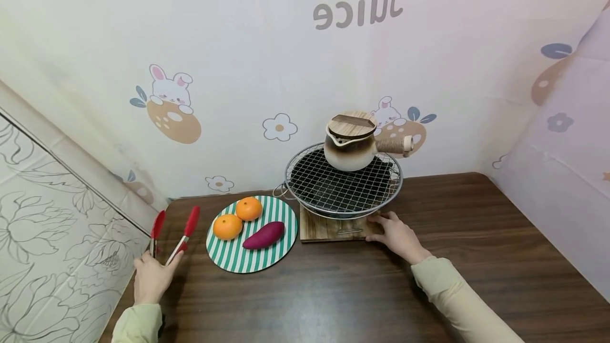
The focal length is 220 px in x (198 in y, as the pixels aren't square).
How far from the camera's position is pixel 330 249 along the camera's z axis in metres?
0.553

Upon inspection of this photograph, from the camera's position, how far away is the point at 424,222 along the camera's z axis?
562 millimetres

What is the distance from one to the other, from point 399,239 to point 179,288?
0.514 m

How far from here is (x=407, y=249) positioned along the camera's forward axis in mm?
427

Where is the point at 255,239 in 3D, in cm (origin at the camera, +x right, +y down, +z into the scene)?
(-10.3, 18.7, 55.4)

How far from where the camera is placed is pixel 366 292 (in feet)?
1.525

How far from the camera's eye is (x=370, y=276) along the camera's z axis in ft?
1.598

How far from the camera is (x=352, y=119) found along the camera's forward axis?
17.79 inches

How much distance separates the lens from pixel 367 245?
0.547 meters

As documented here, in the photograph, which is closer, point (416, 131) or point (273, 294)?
point (273, 294)

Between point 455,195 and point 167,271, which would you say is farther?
point 455,195

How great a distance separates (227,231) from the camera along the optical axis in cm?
58.8

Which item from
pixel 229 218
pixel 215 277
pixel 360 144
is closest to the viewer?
pixel 360 144

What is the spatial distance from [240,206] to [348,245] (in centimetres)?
31.1

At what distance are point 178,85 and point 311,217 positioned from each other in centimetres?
45.6

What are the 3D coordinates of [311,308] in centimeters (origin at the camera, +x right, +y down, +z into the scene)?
(3.0, 31.3, 45.9)

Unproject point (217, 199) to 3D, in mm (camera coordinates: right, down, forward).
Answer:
(-250, 94, 699)

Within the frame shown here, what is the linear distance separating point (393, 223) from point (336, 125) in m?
0.267

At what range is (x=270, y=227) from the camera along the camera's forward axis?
1.860 ft

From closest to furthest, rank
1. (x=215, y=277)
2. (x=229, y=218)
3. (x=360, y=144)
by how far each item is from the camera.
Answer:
1. (x=360, y=144)
2. (x=215, y=277)
3. (x=229, y=218)

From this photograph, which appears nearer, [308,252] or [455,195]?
[308,252]

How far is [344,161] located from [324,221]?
20.8 cm

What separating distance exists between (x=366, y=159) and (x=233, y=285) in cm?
43.8
